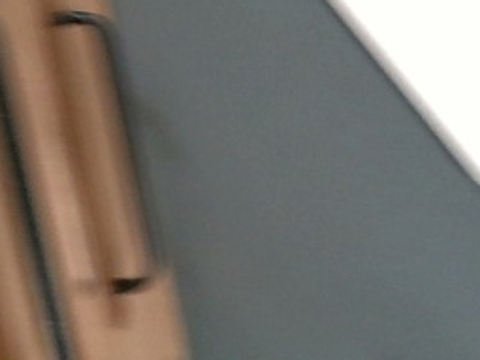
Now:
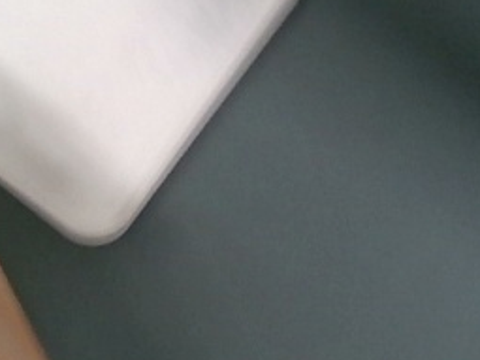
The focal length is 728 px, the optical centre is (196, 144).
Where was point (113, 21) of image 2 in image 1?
out of view
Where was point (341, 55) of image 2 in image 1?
out of view
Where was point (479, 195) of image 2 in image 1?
out of view
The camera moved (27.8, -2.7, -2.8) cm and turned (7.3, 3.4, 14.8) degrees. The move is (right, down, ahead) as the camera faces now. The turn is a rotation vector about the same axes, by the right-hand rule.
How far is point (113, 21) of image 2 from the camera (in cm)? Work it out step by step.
Same point in image 1: out of view, so can't triangulate
Depth ≈ 54.3 cm
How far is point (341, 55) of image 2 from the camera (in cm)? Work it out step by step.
Same point in image 1: out of view, so can't triangulate
Depth ≈ 52.7 cm
